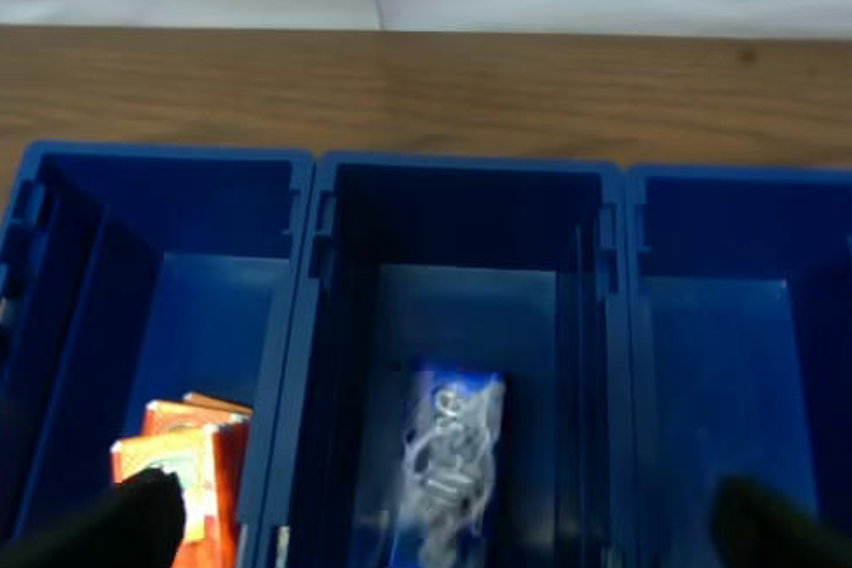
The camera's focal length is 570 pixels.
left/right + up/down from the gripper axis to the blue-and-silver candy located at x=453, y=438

Left by 0.2 centimeters and down by 7.1 centimeters

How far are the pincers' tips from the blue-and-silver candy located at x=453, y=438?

Around 11.3 centimeters

